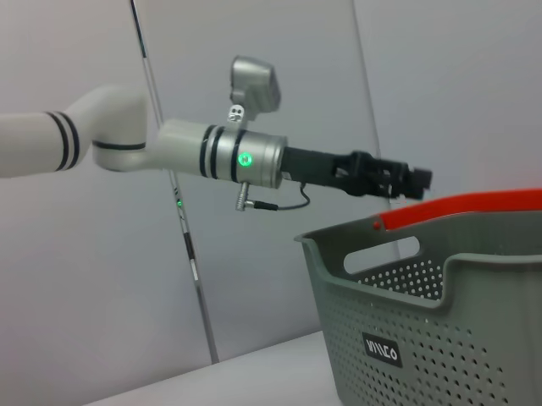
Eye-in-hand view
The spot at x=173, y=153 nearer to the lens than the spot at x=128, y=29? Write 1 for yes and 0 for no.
1
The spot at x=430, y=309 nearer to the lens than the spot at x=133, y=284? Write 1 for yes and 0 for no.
1
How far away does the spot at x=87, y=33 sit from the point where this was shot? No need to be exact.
about 756 mm
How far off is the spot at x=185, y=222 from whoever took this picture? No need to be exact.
about 802 mm
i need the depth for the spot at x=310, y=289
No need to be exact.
about 859 mm
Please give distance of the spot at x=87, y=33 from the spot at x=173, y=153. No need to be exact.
about 319 mm
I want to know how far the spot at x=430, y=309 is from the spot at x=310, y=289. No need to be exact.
about 504 mm
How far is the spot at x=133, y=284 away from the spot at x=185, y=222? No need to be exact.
about 121 mm
